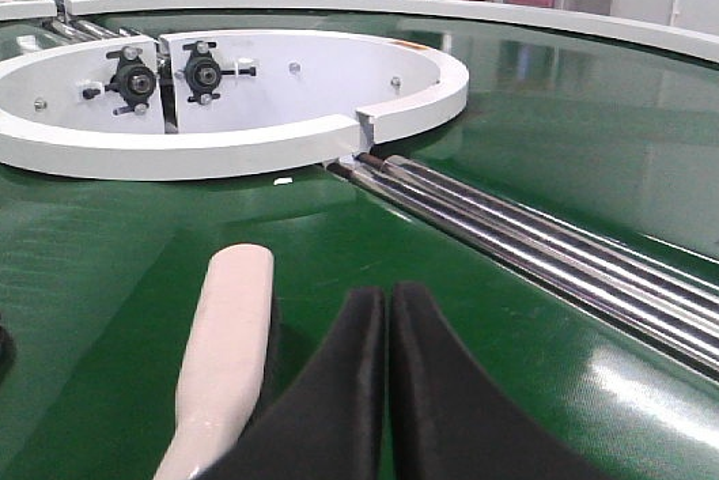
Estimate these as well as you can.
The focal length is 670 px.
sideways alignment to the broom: 7.3 cm left
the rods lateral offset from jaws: 16.6 cm right
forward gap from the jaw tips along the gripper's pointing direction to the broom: 16.6 cm
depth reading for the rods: 50.7 cm
